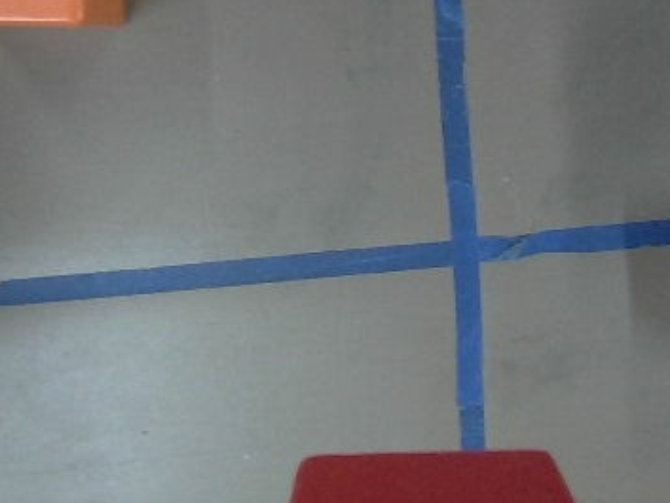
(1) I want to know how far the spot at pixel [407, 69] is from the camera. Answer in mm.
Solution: Approximately 311 mm
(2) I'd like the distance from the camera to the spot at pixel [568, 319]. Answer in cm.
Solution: Approximately 33.0 cm
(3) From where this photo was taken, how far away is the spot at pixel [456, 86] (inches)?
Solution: Approximately 12.3 in
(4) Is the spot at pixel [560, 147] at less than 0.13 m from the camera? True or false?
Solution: False
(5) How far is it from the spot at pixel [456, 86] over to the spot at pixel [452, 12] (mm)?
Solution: Approximately 25 mm
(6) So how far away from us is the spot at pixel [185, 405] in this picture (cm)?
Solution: Approximately 34.3 cm
